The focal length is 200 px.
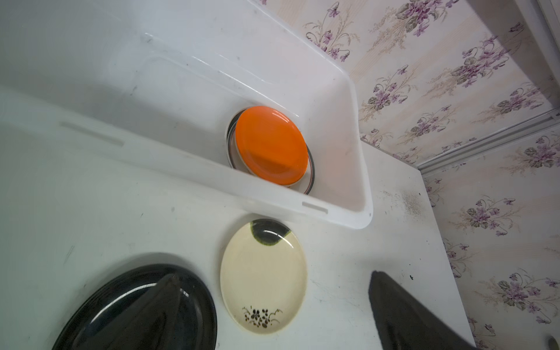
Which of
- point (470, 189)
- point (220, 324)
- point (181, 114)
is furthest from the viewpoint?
point (470, 189)

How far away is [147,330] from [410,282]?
0.608m

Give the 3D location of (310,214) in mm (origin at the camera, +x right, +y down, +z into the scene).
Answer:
(38, 45, 221)

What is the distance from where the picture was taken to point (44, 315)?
0.624 ft

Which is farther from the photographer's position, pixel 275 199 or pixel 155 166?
pixel 275 199

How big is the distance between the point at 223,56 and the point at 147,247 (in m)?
0.344

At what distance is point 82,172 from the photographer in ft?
0.810

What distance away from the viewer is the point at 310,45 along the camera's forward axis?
371 mm

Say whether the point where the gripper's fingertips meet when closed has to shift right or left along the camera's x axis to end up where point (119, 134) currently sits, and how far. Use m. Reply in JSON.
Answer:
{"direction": "left", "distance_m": 0.120}

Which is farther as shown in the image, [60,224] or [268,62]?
[268,62]

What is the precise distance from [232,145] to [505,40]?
0.625 m

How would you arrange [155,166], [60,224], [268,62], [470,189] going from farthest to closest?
1. [470,189]
2. [268,62]
3. [60,224]
4. [155,166]

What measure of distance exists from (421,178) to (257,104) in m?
0.694

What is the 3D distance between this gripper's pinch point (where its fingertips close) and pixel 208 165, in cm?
11.9

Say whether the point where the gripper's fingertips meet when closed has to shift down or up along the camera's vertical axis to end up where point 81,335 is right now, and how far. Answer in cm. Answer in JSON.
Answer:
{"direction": "down", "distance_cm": 9.4}

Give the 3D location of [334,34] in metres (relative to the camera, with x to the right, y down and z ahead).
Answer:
(0.127, -0.278, 0.424)

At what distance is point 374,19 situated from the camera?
1.319 ft

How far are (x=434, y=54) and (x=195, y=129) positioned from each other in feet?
1.826

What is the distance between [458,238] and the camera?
0.696m

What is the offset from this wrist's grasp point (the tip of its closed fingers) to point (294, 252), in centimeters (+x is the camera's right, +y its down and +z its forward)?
(3.3, 8.1, 25.3)

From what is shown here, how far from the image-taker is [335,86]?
0.417m

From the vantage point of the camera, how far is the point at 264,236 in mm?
333

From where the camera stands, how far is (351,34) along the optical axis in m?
0.425

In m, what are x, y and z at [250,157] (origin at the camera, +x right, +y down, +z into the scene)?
(-0.044, -0.023, 0.329)

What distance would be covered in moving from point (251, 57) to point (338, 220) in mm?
335

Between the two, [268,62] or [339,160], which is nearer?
[339,160]

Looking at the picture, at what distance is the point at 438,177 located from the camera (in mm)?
784
